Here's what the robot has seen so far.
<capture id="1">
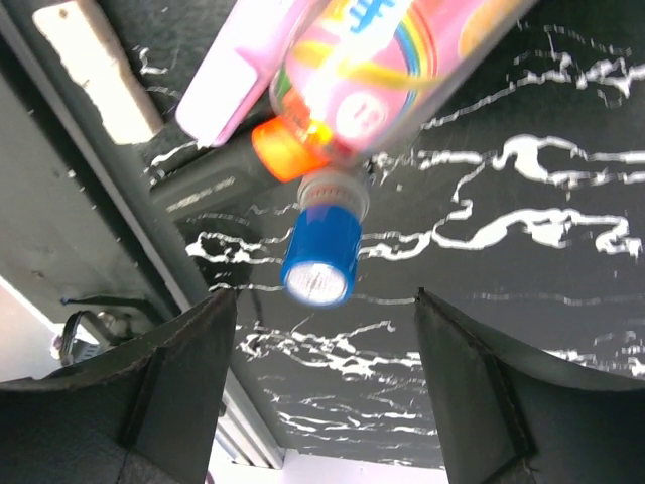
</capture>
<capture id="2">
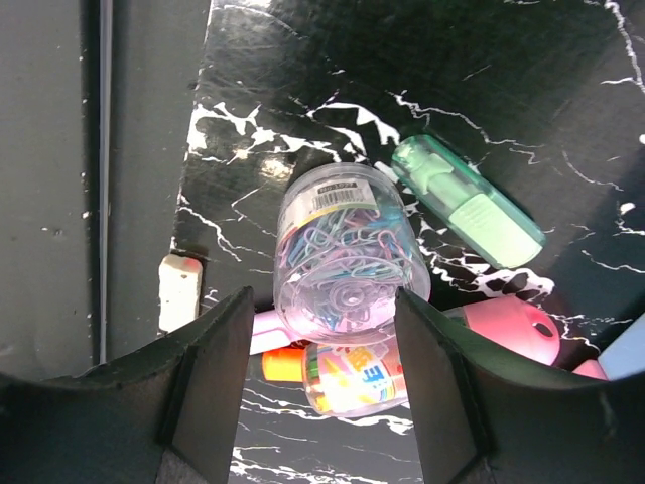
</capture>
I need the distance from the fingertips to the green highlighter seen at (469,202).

Around 7.6 cm

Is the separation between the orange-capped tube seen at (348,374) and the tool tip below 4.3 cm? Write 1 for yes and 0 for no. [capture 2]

0

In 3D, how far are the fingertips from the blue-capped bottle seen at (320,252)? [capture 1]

Around 2.1 cm

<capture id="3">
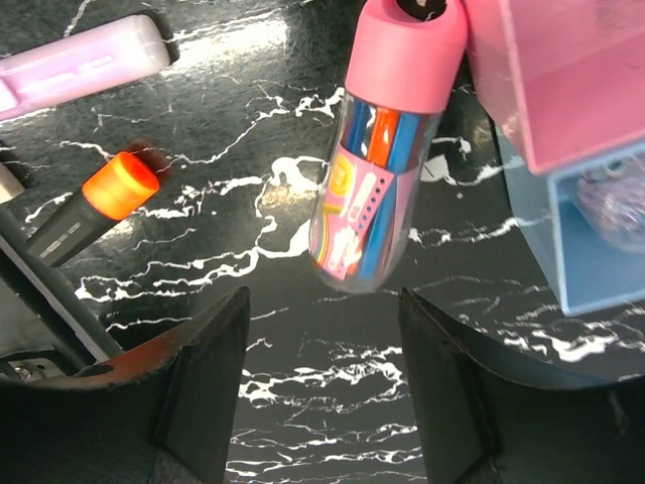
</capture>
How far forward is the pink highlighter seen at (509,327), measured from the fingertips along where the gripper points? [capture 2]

Around 1.3 cm

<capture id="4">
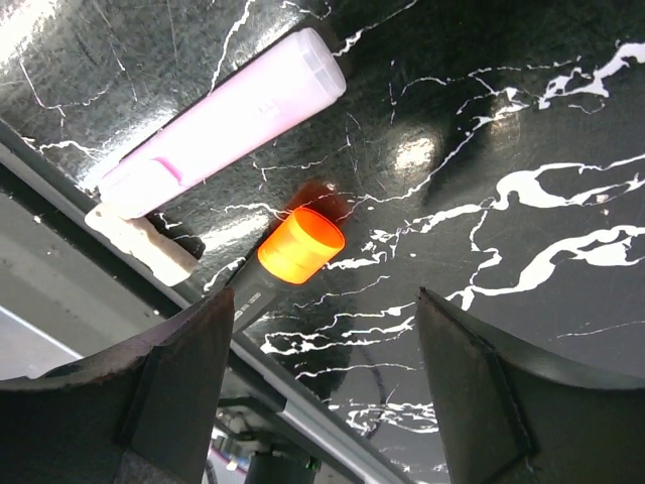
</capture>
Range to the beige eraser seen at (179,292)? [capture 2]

Around 21.6 cm

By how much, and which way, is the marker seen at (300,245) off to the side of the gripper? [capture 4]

Left: 0.9 cm

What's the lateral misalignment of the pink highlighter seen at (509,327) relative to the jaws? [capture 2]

Right: 9.3 cm

